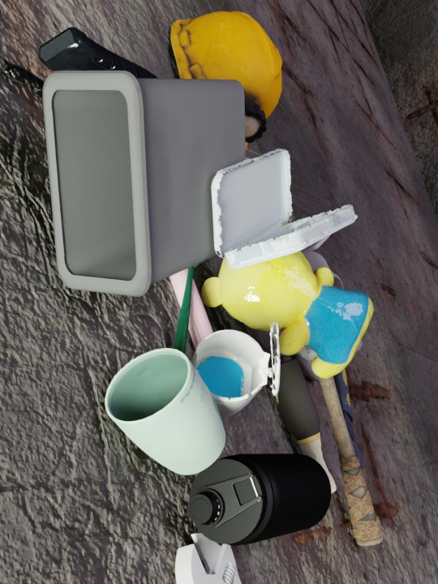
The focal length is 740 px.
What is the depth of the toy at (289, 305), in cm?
93.8
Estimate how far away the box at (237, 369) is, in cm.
74.7
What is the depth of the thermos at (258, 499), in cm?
76.3
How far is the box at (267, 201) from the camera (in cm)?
82.2
